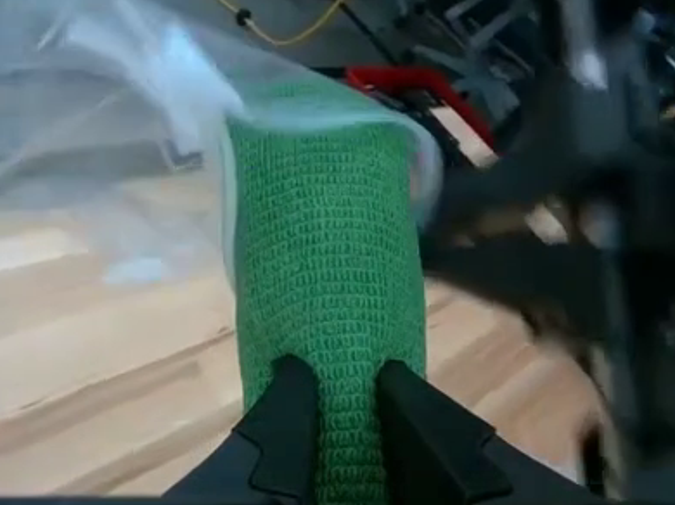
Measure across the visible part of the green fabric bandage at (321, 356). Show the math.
Physical size ≈ 3.6 cm
Endpoints: (241, 359), (424, 353)
Size in pixels = sqrt((424 - 241)^2 + (359 - 353)^2) = 183 px
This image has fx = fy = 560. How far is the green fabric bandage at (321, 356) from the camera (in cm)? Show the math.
Distance = focal length * physical size / size in pixels = 560 * 3.6 / 183 = 11.0 cm
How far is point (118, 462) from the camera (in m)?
0.294
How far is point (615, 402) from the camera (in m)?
0.140
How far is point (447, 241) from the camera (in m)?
0.157
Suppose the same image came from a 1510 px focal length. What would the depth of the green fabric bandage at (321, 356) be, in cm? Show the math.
Distance = focal length * physical size / size in pixels = 1510 * 3.6 / 183 = 29.7 cm
